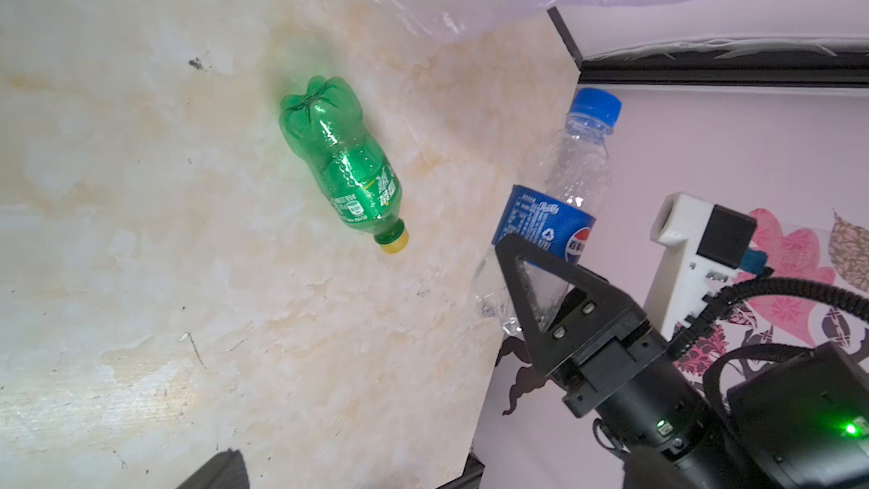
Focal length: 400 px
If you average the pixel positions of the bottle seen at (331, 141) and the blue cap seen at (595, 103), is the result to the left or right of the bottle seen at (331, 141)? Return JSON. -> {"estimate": "right"}
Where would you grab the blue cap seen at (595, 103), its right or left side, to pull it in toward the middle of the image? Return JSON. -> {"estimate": "left"}
